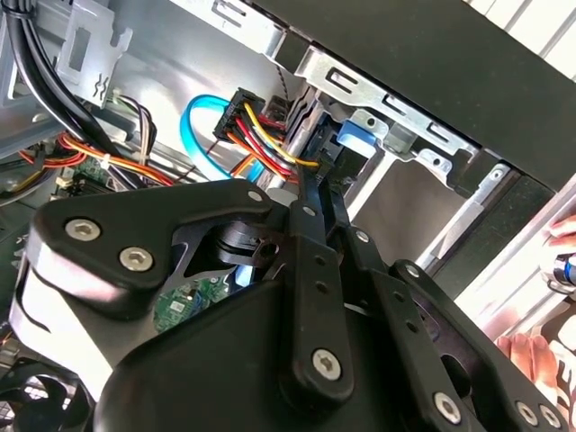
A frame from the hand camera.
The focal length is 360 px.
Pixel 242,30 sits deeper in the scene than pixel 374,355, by 46 mm.
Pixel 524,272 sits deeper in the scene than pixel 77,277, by 320 mm.
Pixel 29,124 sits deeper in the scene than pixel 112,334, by 168 mm.
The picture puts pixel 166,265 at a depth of 73 mm.
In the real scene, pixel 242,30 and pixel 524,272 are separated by 399 mm, point to point.
